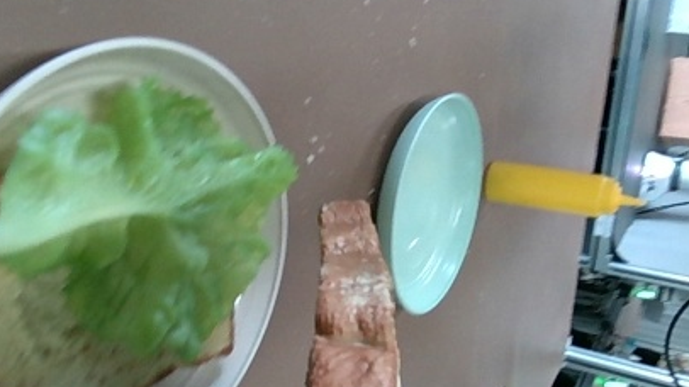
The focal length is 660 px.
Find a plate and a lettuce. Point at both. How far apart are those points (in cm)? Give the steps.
Plate: pixel (428, 202), depth ~ 61.1 cm
Lettuce: pixel (134, 199), depth ~ 25.7 cm
Gap in the image plane ~ 13.1 cm
Depth gap = 61.1 - 25.7 = 35.4 cm
Straight-line distance = sqrt(gap in the image plane**2 + depth gap**2) = sqrt(13.1**2 + 35.4**2) = 37.7 cm
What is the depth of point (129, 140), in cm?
26.2
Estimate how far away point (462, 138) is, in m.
0.628
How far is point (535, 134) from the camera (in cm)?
95.6
